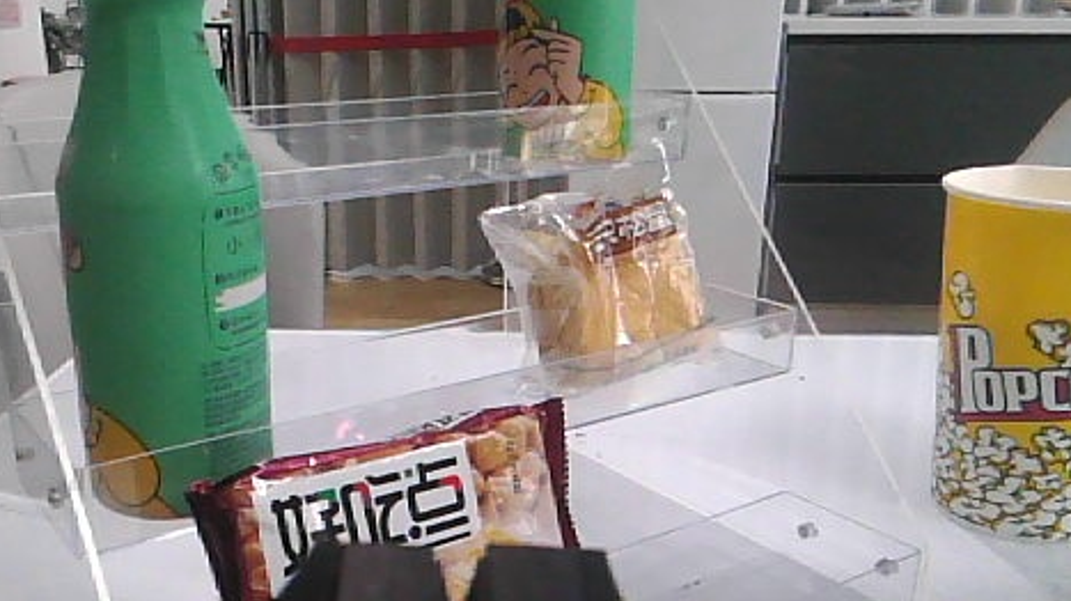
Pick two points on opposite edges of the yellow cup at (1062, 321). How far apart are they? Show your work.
Actual size ≈ 19.4 cm
Endpoints: (1056, 536), (1068, 167)
Apparent size = sqrt((1068 - 1056)^2 + (536 - 167)^2) = 369 px
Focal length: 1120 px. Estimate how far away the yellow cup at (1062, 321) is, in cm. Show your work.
Depth = focal length * actual size / apparent size = 1120 * 19.4 / 369 = 58.9 cm
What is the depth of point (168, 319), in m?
0.36
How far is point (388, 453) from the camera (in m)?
0.38
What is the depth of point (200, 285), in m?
0.36
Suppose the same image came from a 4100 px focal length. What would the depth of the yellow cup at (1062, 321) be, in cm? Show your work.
Depth = focal length * actual size / apparent size = 4100 * 19.4 / 369 = 215.6 cm
